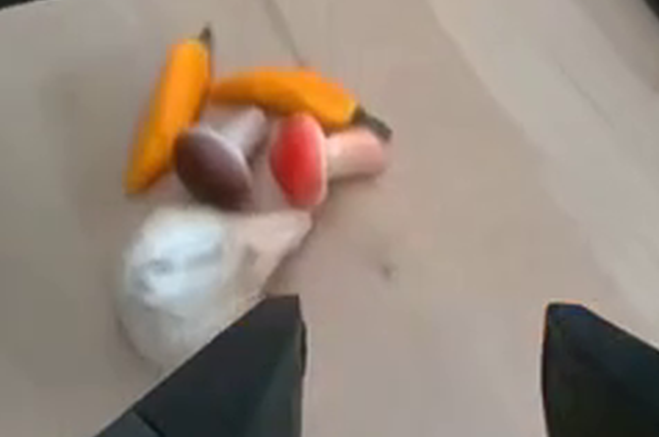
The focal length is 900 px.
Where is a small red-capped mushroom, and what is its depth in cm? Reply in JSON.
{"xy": [317, 159], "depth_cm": 27.2}
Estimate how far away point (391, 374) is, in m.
0.268
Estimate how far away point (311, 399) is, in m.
0.268
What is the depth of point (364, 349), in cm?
27.2
